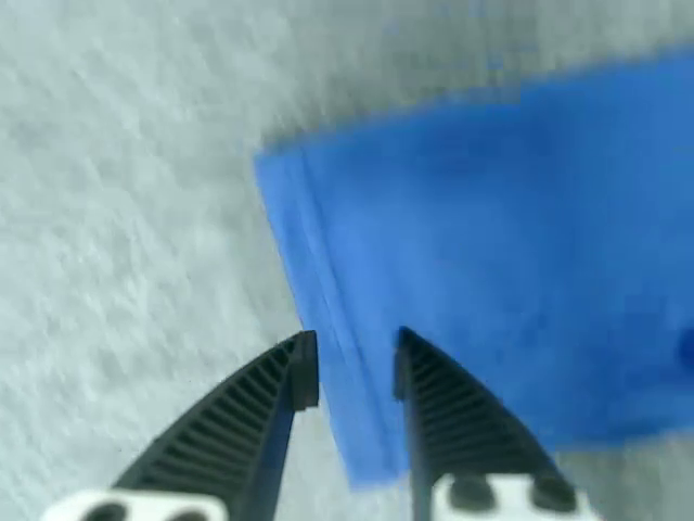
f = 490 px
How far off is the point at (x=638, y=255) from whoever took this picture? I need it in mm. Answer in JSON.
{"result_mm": 183}

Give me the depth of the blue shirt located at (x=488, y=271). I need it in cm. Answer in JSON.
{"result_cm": 18.7}

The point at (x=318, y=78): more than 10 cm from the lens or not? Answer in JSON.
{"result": true}

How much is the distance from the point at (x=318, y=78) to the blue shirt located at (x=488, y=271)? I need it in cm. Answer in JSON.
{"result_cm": 9.5}

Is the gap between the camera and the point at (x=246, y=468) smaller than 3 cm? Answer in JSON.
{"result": false}

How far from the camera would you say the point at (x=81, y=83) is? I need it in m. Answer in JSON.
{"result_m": 0.180}

